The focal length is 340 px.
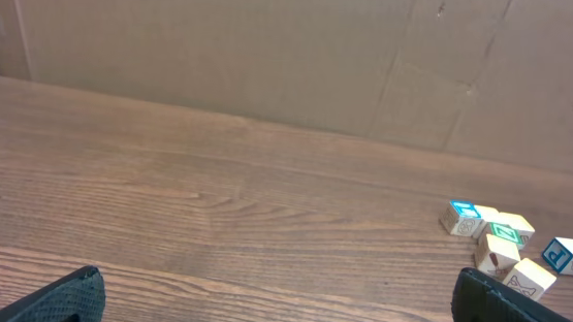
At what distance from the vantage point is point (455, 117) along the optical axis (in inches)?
24.08

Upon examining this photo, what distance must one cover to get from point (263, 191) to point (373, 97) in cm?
29.4

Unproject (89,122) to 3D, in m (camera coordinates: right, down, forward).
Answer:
(-0.302, -0.059, 0.500)

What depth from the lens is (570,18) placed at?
530 mm

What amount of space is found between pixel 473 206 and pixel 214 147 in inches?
14.22

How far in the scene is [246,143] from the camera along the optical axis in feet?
1.73

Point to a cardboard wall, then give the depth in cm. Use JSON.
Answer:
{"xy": [251, 42], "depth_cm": 56.5}

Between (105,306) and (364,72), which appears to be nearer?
(105,306)

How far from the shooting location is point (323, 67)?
580 millimetres

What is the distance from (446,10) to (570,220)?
0.36 metres

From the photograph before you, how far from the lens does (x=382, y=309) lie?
298 mm

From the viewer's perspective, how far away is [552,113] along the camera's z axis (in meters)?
0.60

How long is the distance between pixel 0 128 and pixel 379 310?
20.62 inches

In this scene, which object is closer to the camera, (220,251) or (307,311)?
(307,311)

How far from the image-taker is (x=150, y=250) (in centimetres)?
30.6

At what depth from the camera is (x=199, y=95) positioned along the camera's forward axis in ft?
2.02

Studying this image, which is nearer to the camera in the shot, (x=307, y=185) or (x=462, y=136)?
(x=307, y=185)

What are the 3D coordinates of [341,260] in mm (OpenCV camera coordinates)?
(56, 102, 343)
